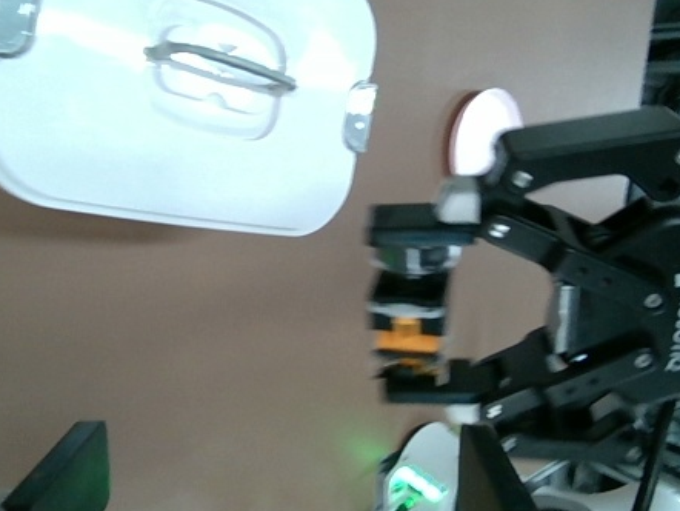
Prompt: Looking at this photo, is pixel x=433, y=134 or pixel x=180, y=80 farther from where the picture was taken? Answer in JSON.
Response: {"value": "pixel x=433, y=134"}

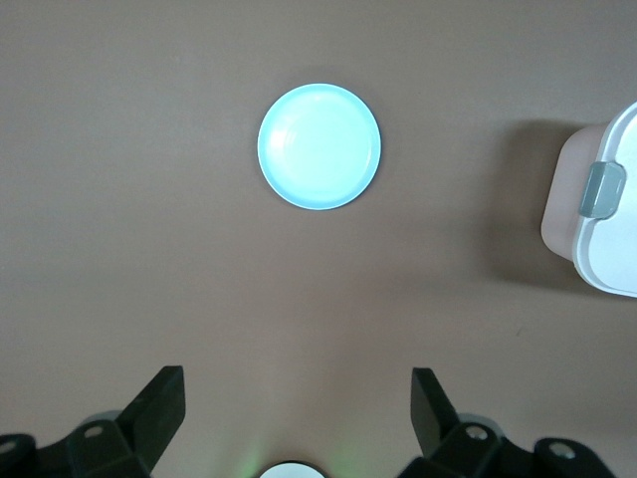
Prompt: Looking at this photo, is pixel x=74, y=444 or pixel x=394, y=215 farther from where the picture was taken? Answer in JSON.
Response: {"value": "pixel x=394, y=215"}

